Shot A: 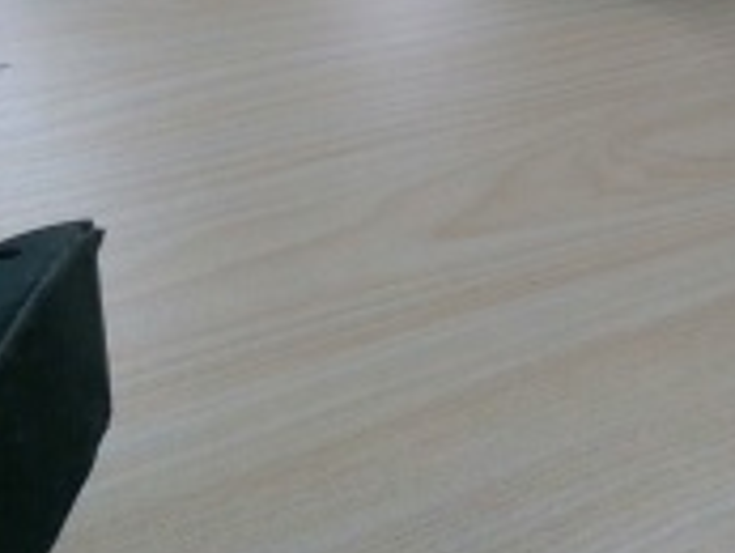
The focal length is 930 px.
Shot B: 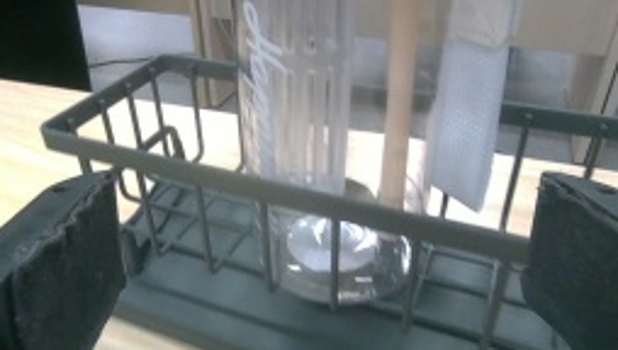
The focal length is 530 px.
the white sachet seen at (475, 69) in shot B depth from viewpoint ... 18.8 cm
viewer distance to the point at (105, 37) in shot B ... 231.0 cm
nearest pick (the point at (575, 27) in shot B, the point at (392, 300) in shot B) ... the point at (392, 300) in shot B
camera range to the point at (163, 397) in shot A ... 21.2 cm
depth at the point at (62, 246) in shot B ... 7.4 cm
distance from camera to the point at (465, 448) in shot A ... 20.3 cm
